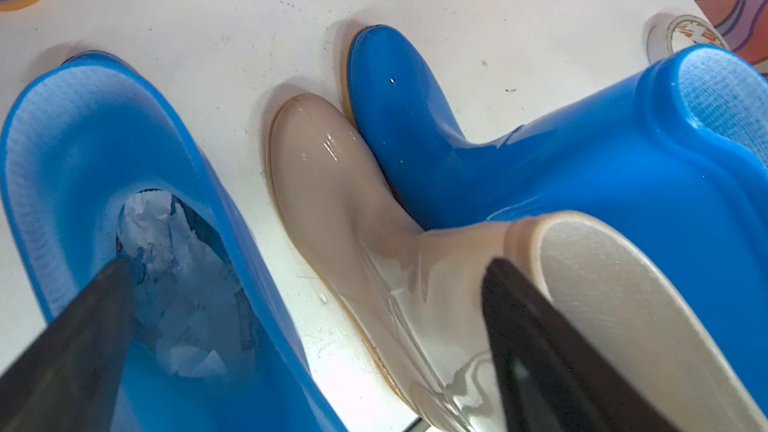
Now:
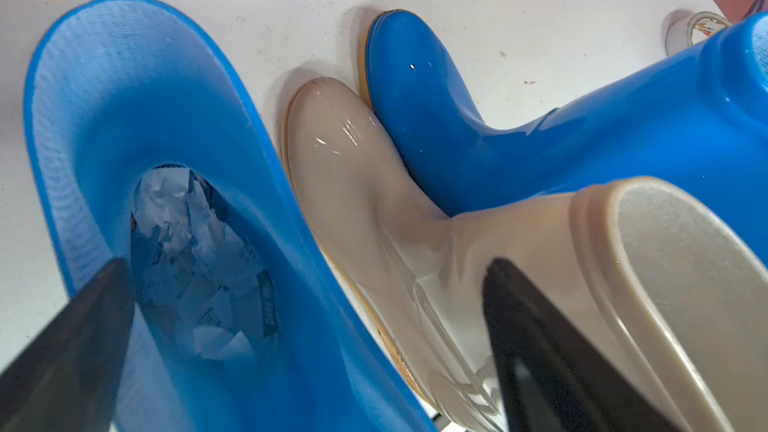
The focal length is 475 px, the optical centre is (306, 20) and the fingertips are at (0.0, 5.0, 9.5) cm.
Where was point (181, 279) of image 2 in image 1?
[163, 298]
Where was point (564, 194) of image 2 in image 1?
[505, 221]
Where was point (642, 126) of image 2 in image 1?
[587, 152]
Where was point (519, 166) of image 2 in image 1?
[491, 179]
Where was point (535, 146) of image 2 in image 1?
[505, 160]
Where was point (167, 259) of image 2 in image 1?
[151, 279]
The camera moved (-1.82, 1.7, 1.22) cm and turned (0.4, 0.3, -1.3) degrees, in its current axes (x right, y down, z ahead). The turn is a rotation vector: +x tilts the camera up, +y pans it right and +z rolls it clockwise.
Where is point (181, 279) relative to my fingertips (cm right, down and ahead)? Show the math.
Same point in image 1: (163, 298)
Lens distortion: small
Corrected for the turn = (163, 298) rotated by (-0.4, -0.3, 1.3) degrees = (153, 300)
Disparity in x = 153 - 181 = -28 px
Pixels from centre = 153 - 306 = -153 px
Depth = (focal length × move right - pixels from centre × move ahead) / disparity = (475 × (-1.82) - (-153) × 1.22) / (-28) = (-864.5 - (-186.66)) / (-28) = -677.84 / (-28) = 24.2 cm
Right of the camera ≈ -6.4 cm
Down from the camera ≈ 12.4 cm
From the fingertips = (right, down, depth) - fingertips = (-6.4, 12.4, 24.2) - (0.0, 5.0, 9.5) = (-6.4, 7.4, 14.7) cm
Would closing now pinch that exact spot? no
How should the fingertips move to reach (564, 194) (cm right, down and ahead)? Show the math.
Same point in image 1: (505, 221)
Lens distortion: small
Corrected for the turn = (505, 221) rotated by (-0.4, -0.3, 1.3) degrees = (498, 229)
Disparity in x = 498 - 564 = -66 px
Pixels from centre = 498 - 306 = 192 px
Depth = (focal length × move right - pixels from centre × move ahead) / disparity = (475 × (-1.82) - 192 × 1.22) / (-66) = (-864.5 - 234.24) / (-66) = -1098.74 / (-66) = 16.6 cm
Right of the camera ≈ 9.0 cm
Down from the camera ≈ 5.7 cm
From the fingertips = (right, down, depth) - fingertips = (9.0, 5.7, 16.6) - (0.0, 5.0, 9.5) = (9.0, 0.7, 7.1) cm
Would closing now pinch that exact spot? no
